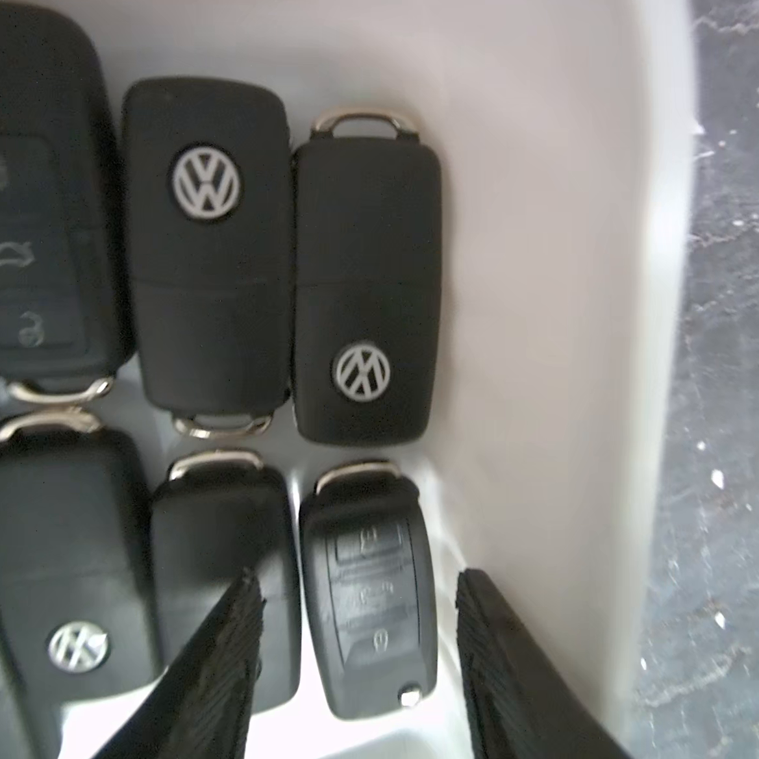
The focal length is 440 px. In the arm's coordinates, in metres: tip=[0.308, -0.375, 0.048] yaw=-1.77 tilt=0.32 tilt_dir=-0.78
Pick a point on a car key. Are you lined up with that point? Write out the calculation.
Car key: at (362, 523)
Where the gripper would land: (351, 571)
Gap right in the image ≈ 0.003 m
Gap up in the image ≈ 0.012 m
Image right, in the arm's axes = (cos(yaw), sin(yaw)) = (cos(-1.77), sin(-1.77)) = (-0.198, -0.980)
Image up, in the arm's axes = (-sin(yaw), cos(yaw)) = (0.980, -0.198)
Move = gap right × image right + gap up × image up = 0.003 × (-0.198, -0.980) + 0.012 × (0.980, -0.198) = (0.011, -0.005) m
Goal = tip + move = (0.308, -0.375) + (0.011, -0.005) = (0.319, -0.380) m
Length of the move = √(0.011² + (-0.005)²) = 0.012 m
Lined up (within 0.02 m)? 0.012 < 0.02, so yes
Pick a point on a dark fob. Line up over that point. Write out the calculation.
Dark fob: at (206, 136)
Where the gripper would land: (351, 571)
Gap right in the image ≈ -0.026 m
Gap up in the image ≈ 0.090 m
Image right, in the arm's axes = (cos(yaw), sin(yaw)) = (cos(-1.77), sin(-1.77)) = (-0.198, -0.980)
Image up, in the arm's axes = (-sin(yaw), cos(yaw)) = (0.980, -0.198)
Move = gap right × image right + gap up × image up = -0.026 × (-0.198, -0.980) + 0.090 × (0.980, -0.198) = (0.093, 0.008) m
Goal = tip + move = (0.308, -0.375) + (0.093, 0.008) = (0.401, -0.367) m
Length of the move = √(0.093² + 0.008²) = 0.093 m
Already lined up (within 0.02 m)? 0.093 ≥ 0.02, so no
